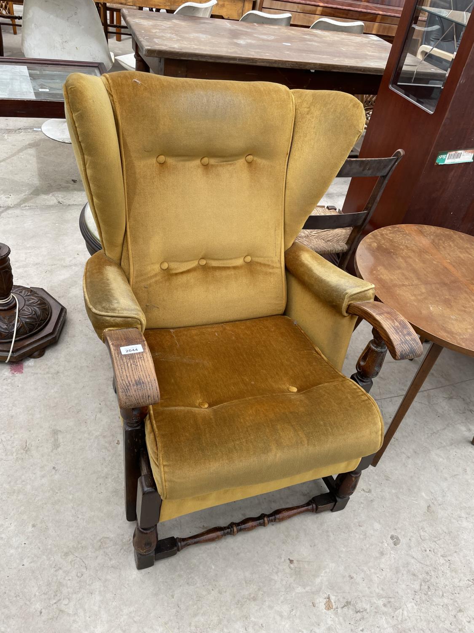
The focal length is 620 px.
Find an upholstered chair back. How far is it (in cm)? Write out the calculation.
Location: (203, 183)
Edge pixels: (82, 176), (325, 191)
Apparent size = sqrt((325 - 82)^2 + (191 - 176)^2) = 243 px
Physical size: about 59.9 cm
Depth = focal length * physical size / apparent size = 620 * 59.9 / 243 = 152.8 cm
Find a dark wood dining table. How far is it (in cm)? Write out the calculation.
Location: (261, 52)
Edge pixels: (132, 36), (438, 72)
Apparent size = sqrt((438 - 132)^2 + (72 - 36)^2) = 308 px
Physical size: about 139.0 cm
Depth = focal length * physical size / apparent size = 620 * 139.0 / 308 = 279.8 cm
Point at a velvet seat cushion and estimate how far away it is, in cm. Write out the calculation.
Location: (251, 407)
Edge pixels: (152, 407), (378, 409)
Apparent size = sqrt((378 - 152)^2 + (409 - 407)^2) = 226 px
Physical size: about 49.1 cm
Depth = focal length * physical size / apparent size = 620 * 49.1 / 226 = 134.7 cm
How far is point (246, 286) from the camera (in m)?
1.638
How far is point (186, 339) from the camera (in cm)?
153.5
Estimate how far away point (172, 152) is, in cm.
146.8
